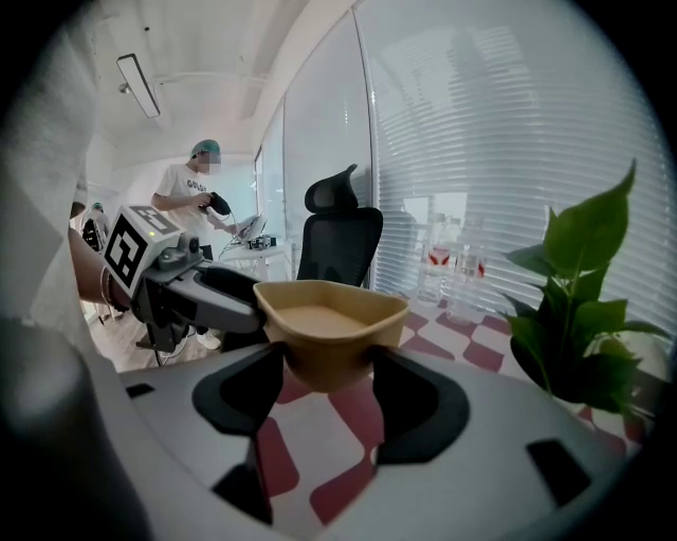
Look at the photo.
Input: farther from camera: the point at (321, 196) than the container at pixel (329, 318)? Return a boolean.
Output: true
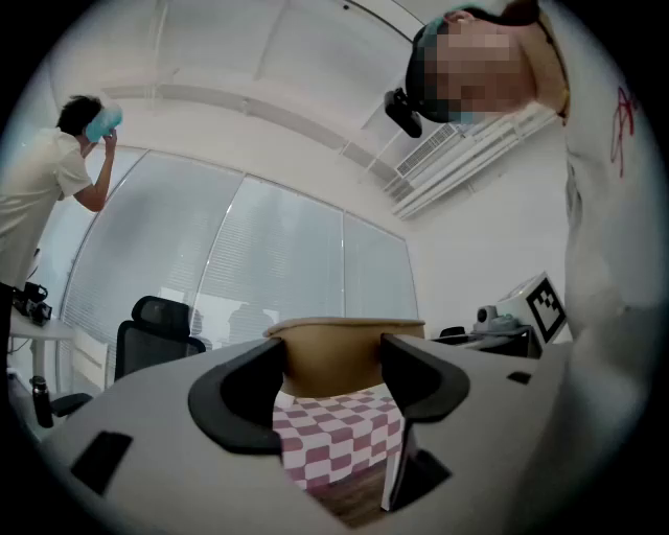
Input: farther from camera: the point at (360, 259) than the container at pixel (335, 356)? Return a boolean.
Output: true
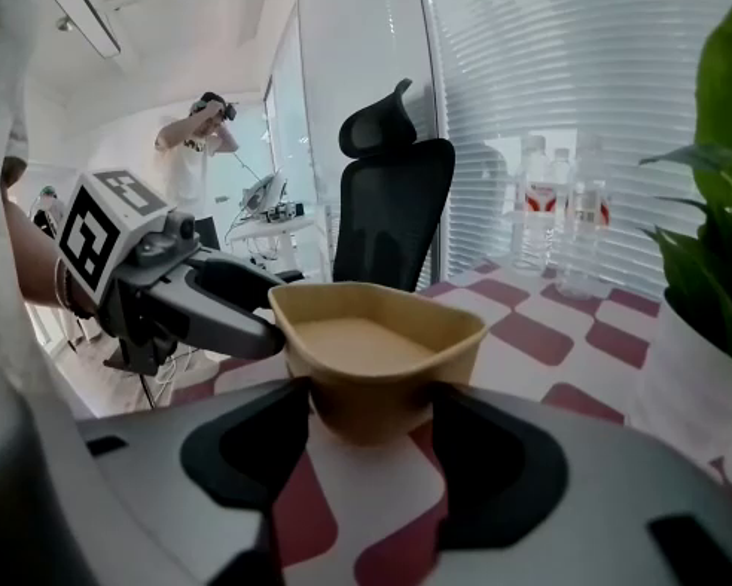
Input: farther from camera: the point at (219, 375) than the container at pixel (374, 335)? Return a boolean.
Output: true
